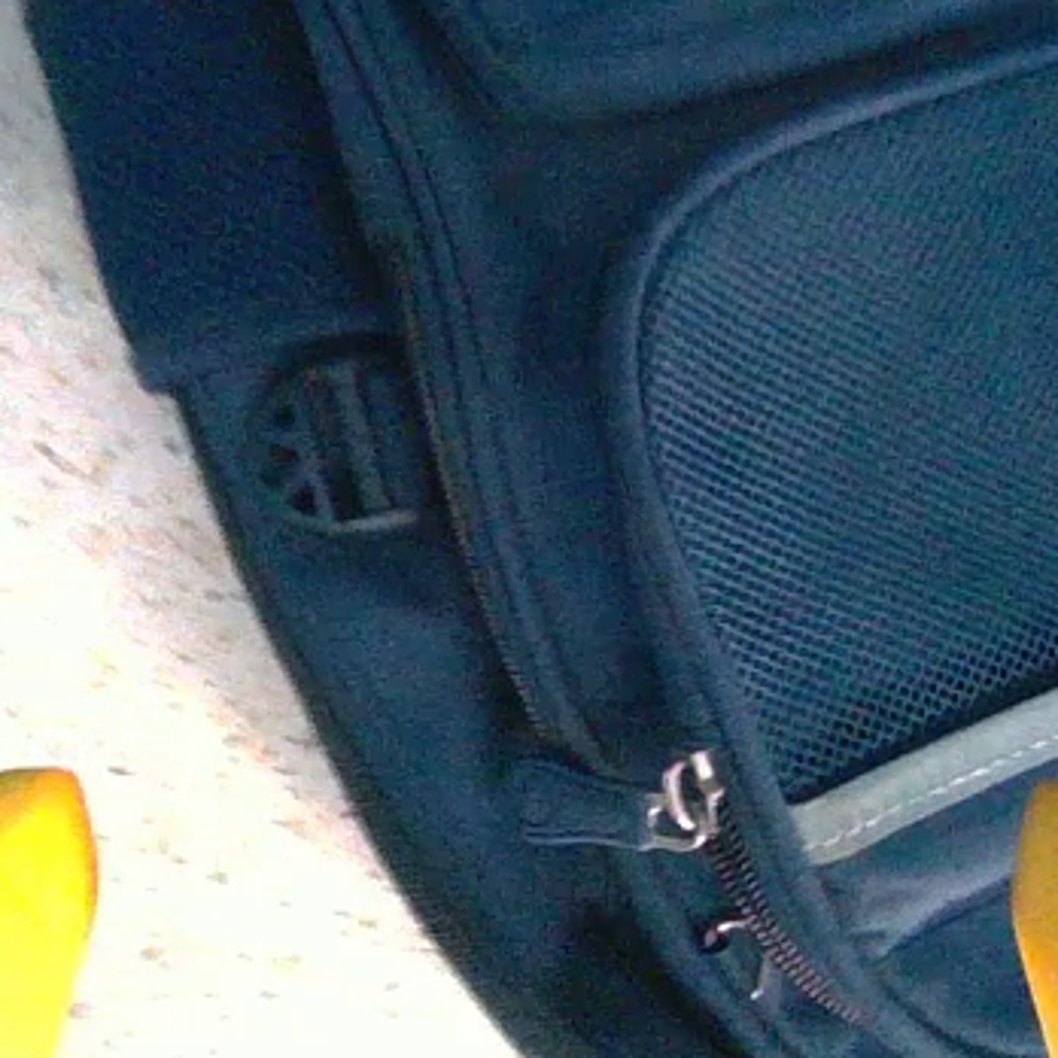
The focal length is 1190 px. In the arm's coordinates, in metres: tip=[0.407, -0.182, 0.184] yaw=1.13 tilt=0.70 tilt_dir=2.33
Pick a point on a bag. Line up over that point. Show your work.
Bag: at (816, 296)
Spot straight below the gripper: (357, 716)
Offset right in the image ≈ 0.062 m
Offset up in the image ≈ 0.067 m
Image right, in the arm's axes = (cos(yaw), sin(yaw)) = (cos(1.13), sin(1.13)) = (0.427, 0.904)
Image up, in the arm's axes = (-sin(yaw), cos(yaw)) = (-0.904, 0.427)
Move = offset right × image right + offset up × image up = 0.062 × (0.427, 0.904) + 0.067 × (-0.904, 0.427) = (-0.034, 0.085) m
Goal = tip + move = (0.407, -0.182) + (-0.034, 0.085) = (0.373, -0.097) m
Length of the move = √((-0.034)² + 0.085²) = 0.092 m
Lined up before moving (within 0.02 m)? 0.092 ≥ 0.02, so no
